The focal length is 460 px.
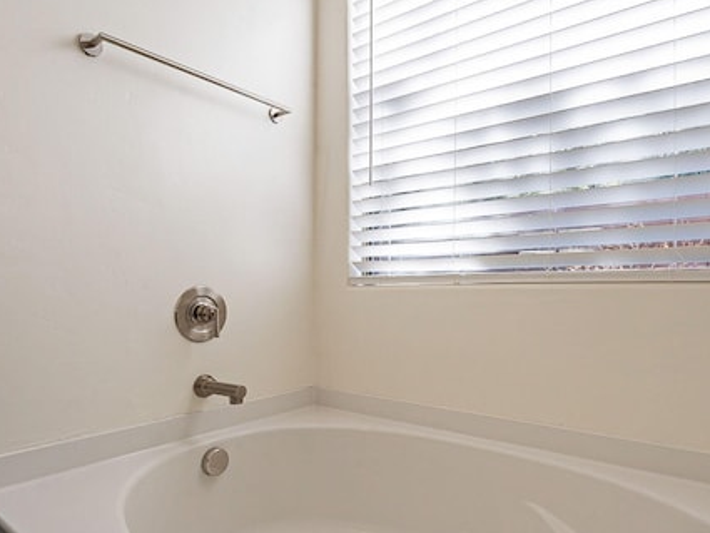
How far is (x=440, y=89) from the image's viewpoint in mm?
1403

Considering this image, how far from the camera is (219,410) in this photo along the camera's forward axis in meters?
1.35

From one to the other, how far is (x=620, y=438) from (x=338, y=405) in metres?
0.87

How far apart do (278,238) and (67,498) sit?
893mm

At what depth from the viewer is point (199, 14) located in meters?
1.36

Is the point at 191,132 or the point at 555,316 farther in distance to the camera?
the point at 191,132

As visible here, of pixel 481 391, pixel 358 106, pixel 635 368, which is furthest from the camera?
pixel 358 106

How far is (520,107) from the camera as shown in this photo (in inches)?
48.2

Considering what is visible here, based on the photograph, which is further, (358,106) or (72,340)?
(358,106)

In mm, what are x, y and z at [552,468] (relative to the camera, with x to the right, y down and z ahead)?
(455, 466, 1024)

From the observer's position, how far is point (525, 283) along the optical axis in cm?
119

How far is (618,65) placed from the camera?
1.07 meters

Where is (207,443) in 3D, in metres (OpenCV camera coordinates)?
(-0.39, 0.48, 1.24)

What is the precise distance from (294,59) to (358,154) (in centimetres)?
39

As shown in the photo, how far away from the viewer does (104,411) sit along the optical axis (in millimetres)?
1127

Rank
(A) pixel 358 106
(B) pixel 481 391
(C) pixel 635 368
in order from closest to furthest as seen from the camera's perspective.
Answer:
(C) pixel 635 368, (B) pixel 481 391, (A) pixel 358 106

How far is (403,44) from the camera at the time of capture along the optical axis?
1.51m

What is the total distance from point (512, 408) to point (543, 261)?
1.28 feet

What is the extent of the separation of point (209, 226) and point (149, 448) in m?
0.61

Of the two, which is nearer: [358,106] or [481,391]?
[481,391]

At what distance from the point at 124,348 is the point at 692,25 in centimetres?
148

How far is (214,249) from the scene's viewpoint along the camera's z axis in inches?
53.7

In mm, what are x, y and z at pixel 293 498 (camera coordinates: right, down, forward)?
(-181, 690, 1356)
